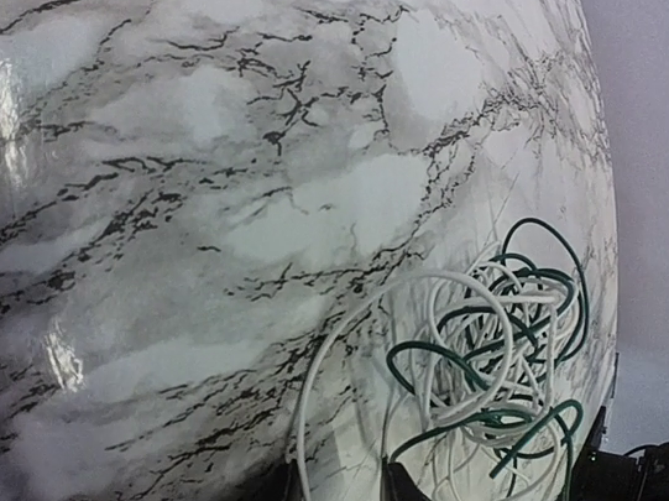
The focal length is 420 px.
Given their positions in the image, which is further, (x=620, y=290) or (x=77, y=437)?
(x=620, y=290)

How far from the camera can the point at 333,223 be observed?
10.4 centimetres

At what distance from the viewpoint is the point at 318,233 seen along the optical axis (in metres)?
0.10

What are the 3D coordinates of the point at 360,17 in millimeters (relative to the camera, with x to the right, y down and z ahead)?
(8, -69, 111)

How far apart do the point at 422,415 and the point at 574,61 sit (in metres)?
0.34

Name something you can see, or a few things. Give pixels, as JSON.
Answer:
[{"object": "cables", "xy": [490, 355]}]

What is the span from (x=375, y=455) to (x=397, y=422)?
1.3 cm

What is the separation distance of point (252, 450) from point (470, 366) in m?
0.07

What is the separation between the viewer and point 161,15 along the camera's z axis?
0.07 meters

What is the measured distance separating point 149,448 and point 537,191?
21.4 cm

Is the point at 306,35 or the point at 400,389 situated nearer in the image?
the point at 306,35

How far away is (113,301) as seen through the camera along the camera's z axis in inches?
2.65

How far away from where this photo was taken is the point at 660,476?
0.28 metres

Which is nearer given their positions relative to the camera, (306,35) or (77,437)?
(77,437)

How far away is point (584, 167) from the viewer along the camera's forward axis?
11.68 inches

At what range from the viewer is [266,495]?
0.243 feet

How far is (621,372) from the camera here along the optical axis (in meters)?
0.50

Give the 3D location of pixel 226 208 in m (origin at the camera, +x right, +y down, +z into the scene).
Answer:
(-0.022, -0.009, 0.084)
